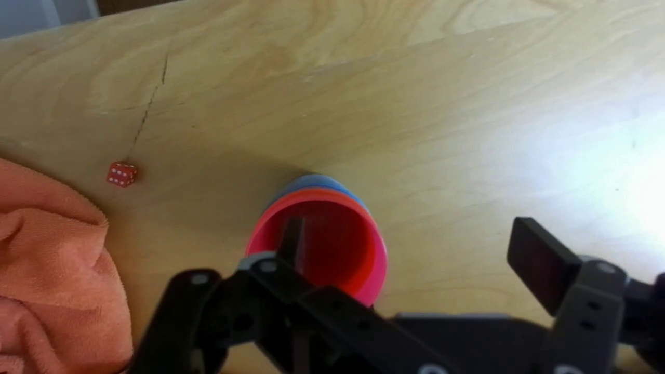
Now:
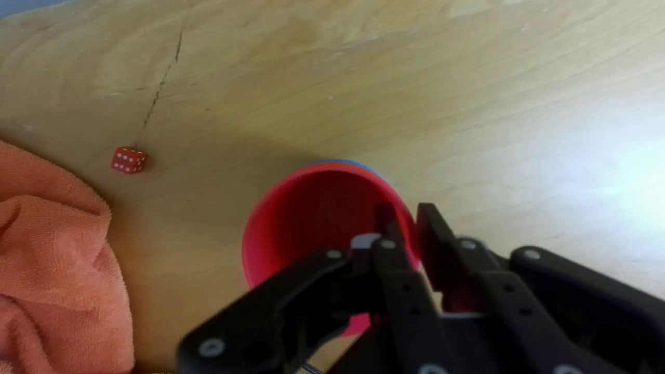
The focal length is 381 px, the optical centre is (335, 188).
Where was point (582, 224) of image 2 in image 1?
hidden
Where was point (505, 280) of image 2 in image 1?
on the gripper
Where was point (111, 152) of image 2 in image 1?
[106, 168]
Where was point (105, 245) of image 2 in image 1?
[103, 250]
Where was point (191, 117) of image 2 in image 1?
[178, 133]
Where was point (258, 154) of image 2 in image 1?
[241, 166]
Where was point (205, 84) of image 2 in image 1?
[190, 104]
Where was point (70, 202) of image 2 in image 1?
[69, 213]
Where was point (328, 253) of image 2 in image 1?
on the gripper
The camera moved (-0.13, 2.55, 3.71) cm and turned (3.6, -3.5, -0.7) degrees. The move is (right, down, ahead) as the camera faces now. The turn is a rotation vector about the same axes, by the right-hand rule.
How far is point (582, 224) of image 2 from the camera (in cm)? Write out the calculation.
In image 1: hidden, so can't triangulate
Depth ≈ 28.6 cm
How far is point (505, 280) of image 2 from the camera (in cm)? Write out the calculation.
In image 1: it moves with the camera, so can't triangulate
Depth ≈ 9.9 cm
